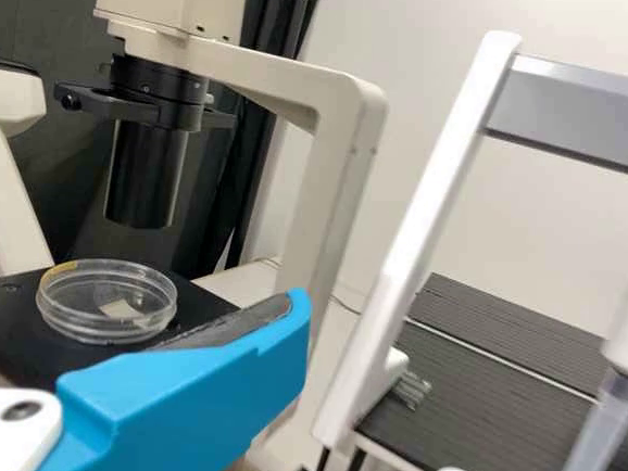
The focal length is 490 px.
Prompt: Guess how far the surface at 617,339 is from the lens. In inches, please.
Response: 10.6 in.

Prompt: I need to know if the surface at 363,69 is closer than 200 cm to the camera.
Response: Yep.

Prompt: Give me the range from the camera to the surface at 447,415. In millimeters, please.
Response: 408 mm.

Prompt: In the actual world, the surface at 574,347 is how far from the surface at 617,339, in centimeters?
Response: 42.4 cm.

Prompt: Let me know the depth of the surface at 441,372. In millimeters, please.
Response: 481 mm.

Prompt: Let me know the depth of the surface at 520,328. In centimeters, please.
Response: 67.0 cm.

